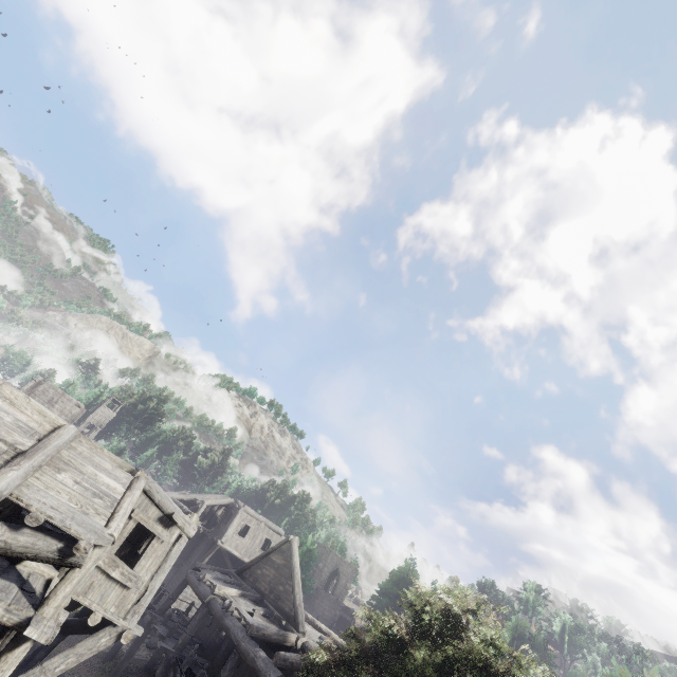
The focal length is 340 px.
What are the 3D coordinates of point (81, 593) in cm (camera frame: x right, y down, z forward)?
(-691, 688, 912)

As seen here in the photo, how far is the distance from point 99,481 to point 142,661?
19351mm

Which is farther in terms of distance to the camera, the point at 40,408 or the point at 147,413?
the point at 147,413

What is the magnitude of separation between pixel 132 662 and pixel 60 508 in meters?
20.0

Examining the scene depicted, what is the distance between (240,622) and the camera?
1380 centimetres

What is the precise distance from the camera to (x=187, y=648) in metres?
15.9

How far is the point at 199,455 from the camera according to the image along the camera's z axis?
69062 mm

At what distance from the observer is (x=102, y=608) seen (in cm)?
920

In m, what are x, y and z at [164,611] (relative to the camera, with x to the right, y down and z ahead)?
(-9.46, 14.87, 18.41)

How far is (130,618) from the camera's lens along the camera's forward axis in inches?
372

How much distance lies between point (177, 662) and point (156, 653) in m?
8.33

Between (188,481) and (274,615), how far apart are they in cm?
5906

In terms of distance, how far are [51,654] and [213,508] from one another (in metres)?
15.6

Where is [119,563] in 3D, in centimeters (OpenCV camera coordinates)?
(-624, 639, 962)

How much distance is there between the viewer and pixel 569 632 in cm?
7644

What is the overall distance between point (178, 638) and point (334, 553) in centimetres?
3391

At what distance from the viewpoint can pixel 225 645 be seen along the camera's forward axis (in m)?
15.7

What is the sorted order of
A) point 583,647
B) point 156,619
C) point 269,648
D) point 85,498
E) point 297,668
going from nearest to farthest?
1. point 85,498
2. point 297,668
3. point 269,648
4. point 156,619
5. point 583,647

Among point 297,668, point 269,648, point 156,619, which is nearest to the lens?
point 297,668

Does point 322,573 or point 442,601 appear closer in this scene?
point 442,601

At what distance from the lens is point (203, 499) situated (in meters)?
29.1

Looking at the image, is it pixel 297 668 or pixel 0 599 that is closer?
pixel 0 599

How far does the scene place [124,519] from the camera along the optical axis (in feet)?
28.2
